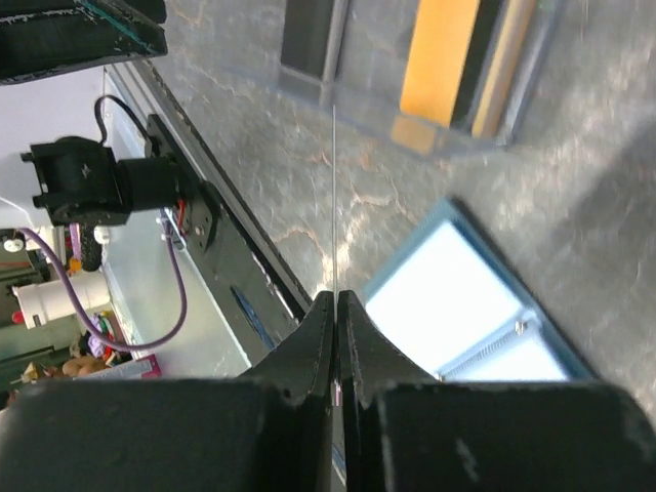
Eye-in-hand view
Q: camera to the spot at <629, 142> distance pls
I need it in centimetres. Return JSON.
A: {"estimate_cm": 17.6}
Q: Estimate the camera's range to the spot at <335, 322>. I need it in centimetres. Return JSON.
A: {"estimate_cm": 11.3}
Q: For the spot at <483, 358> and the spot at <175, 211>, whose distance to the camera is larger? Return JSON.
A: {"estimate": "spot at <175, 211>"}
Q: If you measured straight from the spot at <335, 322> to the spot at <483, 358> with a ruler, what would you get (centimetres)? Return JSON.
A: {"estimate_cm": 15.9}
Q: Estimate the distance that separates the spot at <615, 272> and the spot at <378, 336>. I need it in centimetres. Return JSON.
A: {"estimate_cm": 14.6}
